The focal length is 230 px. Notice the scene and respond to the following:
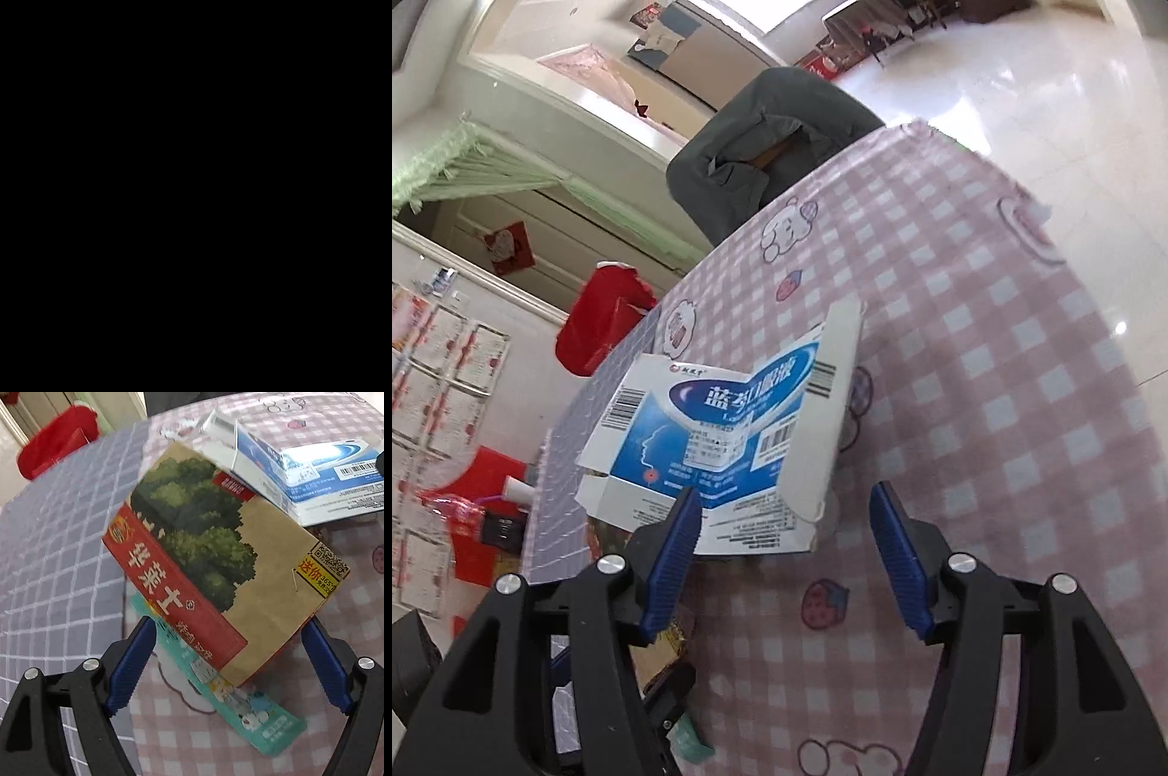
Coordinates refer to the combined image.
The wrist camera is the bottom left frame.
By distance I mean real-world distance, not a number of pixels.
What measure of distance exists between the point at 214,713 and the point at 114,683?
0.275ft

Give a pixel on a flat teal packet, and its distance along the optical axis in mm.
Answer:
(265,723), 109 mm

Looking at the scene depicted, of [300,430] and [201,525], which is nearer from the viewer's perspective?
[201,525]

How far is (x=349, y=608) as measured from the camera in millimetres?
122

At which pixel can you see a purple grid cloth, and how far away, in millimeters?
(54, 552), 267 millimeters

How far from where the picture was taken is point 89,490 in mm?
299

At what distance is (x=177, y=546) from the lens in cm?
13.2

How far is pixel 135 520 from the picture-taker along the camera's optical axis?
0.151 meters

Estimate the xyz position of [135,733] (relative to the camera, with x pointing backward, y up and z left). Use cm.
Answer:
(-14.0, -11.1, 4.6)

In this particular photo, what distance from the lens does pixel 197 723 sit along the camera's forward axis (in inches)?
5.11

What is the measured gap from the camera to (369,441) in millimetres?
124

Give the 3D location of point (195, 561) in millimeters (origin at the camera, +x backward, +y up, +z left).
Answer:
(-126, 12, -2)

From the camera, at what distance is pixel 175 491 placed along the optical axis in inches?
5.36

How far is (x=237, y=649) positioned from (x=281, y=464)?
162mm

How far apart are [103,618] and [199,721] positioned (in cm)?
11.6

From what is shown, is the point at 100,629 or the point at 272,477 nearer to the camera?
the point at 272,477

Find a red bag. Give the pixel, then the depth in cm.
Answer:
(57,437), 68.3 cm

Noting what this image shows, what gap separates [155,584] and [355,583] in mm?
132

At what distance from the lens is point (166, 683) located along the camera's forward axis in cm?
14.9

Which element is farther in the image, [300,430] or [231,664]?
[300,430]
